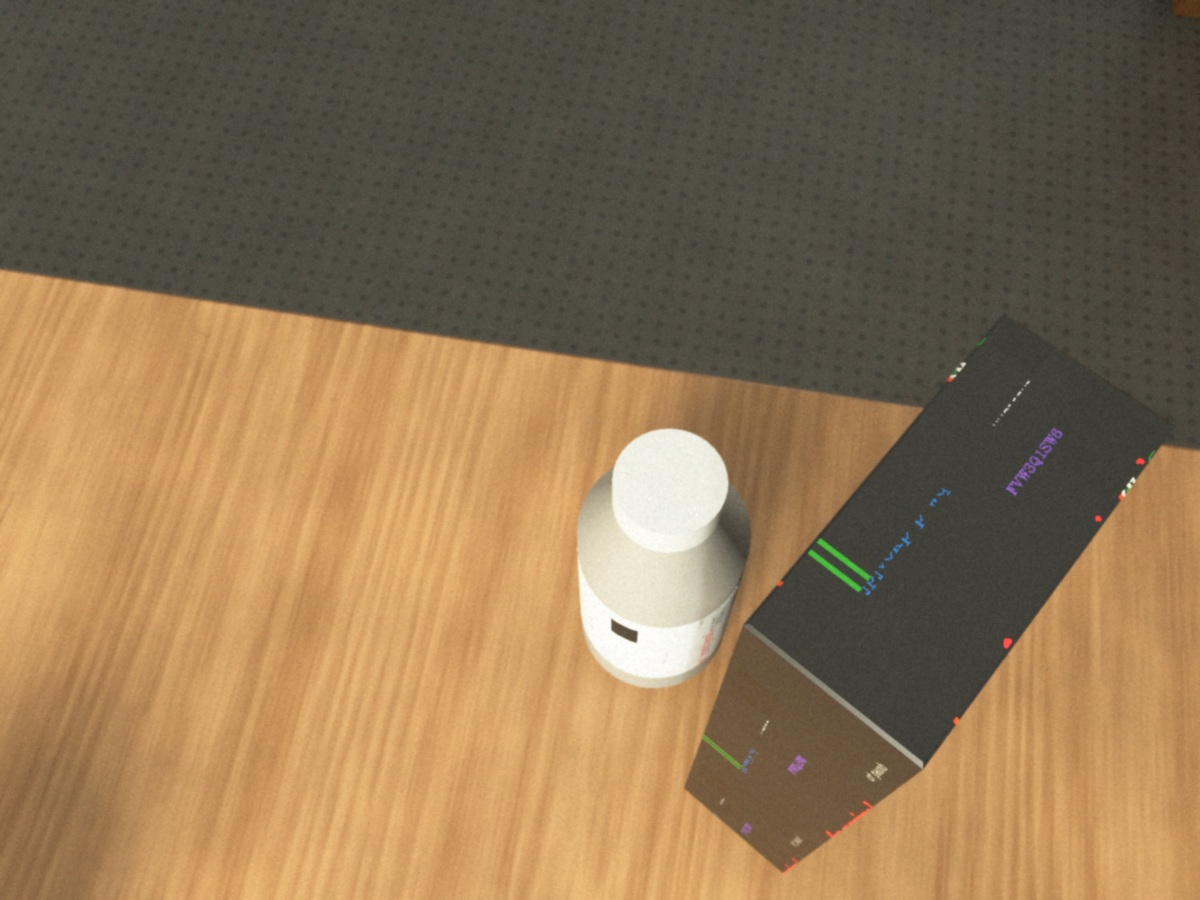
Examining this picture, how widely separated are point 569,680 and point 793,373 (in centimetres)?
106.0

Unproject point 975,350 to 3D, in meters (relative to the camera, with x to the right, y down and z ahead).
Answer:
(0.078, -0.021, 0.254)

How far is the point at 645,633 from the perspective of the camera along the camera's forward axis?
0.357 meters

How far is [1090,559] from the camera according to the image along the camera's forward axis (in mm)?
435

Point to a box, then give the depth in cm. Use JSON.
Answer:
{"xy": [916, 592], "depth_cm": 23.2}

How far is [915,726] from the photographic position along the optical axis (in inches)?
8.72

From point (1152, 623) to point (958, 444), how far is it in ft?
0.741

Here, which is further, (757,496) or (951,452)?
(757,496)

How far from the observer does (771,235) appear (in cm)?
151.8

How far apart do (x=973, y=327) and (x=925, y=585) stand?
1.300 meters

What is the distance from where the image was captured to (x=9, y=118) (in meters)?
1.599

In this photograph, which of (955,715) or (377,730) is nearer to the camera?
(955,715)

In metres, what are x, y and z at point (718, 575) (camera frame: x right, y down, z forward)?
(0.033, 0.035, 0.337)

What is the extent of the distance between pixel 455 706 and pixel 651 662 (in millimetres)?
74

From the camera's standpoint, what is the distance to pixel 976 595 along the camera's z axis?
232 millimetres

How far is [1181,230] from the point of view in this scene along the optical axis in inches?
59.79

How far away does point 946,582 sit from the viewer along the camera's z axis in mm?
233

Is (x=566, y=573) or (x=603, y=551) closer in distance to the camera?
(x=603, y=551)
